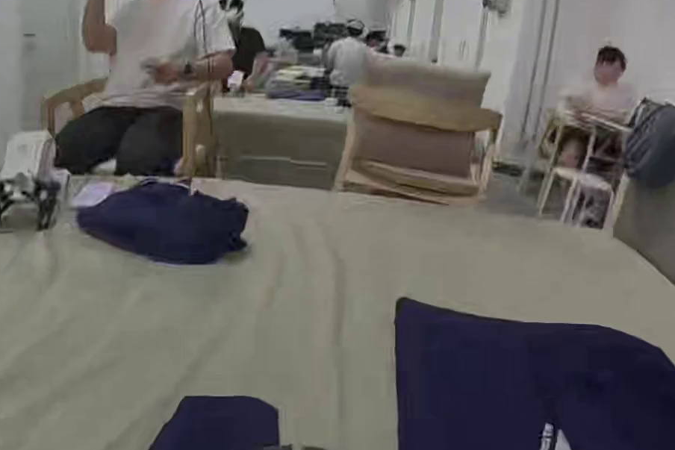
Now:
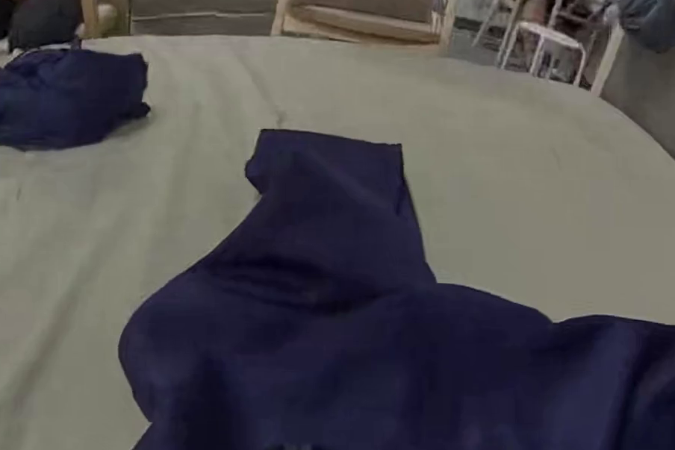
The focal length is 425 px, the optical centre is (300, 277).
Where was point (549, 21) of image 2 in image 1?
[583, 164]
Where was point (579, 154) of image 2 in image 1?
[578, 290]
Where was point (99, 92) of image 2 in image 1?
[210, 228]
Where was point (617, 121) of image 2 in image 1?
[626, 256]
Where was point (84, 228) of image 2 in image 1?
[204, 323]
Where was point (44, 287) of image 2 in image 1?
[176, 355]
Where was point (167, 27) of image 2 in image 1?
[251, 170]
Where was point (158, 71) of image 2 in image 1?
[253, 216]
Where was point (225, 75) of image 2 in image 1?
[301, 224]
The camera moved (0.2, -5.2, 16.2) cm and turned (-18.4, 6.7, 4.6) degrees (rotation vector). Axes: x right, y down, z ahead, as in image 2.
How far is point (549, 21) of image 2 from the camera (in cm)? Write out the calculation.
Match in image 1: (583, 164)
Lens distortion: too large to triangulate
Depth by eye ≈ 192.6 cm
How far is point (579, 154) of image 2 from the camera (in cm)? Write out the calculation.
Match in image 1: (578, 290)
Lens distortion: too large to triangulate
Depth by eye ≈ 53.5 cm
